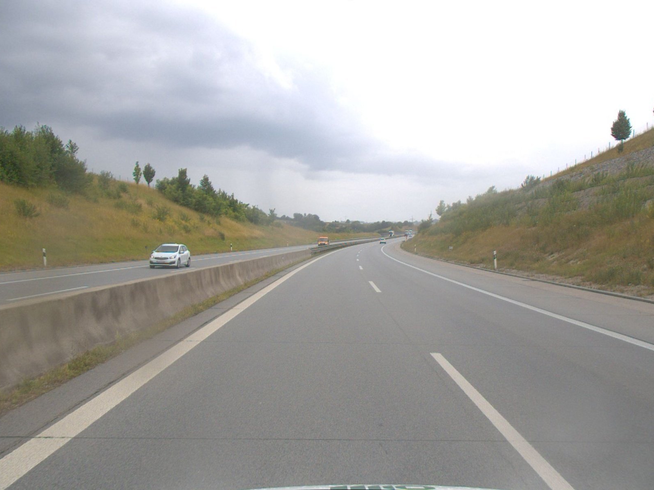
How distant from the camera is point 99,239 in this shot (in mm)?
57762

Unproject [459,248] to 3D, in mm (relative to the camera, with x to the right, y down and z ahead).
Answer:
(13396, 387, 66526)

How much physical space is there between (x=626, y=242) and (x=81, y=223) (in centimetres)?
4737

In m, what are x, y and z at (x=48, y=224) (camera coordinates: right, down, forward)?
(-21.64, -1.53, 52.00)

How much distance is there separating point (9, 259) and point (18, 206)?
49.7 ft

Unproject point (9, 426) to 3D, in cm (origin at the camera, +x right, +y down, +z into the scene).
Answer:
(-259, 142, 548)

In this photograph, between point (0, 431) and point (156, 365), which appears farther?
point (156, 365)

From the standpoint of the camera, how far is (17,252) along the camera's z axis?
4096cm

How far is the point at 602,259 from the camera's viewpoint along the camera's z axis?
29206 mm

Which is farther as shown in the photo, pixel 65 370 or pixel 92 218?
pixel 92 218

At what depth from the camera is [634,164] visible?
55604 mm

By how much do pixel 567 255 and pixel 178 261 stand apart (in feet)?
77.8

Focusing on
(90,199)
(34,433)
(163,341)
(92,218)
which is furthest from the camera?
(90,199)

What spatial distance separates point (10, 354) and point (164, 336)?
3.99 meters

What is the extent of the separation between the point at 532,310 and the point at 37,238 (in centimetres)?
4014

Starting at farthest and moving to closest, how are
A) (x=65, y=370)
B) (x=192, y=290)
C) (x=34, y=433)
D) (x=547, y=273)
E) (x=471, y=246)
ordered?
(x=471, y=246)
(x=547, y=273)
(x=192, y=290)
(x=65, y=370)
(x=34, y=433)

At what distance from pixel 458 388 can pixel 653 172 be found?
44.0 metres

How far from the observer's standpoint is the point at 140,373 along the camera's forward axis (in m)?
7.76

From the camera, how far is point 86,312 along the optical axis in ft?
29.8

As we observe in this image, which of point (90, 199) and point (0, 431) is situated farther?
point (90, 199)

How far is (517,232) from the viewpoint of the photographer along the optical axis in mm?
52622

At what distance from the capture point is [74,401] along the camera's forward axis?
21.0 ft

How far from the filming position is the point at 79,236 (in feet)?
176
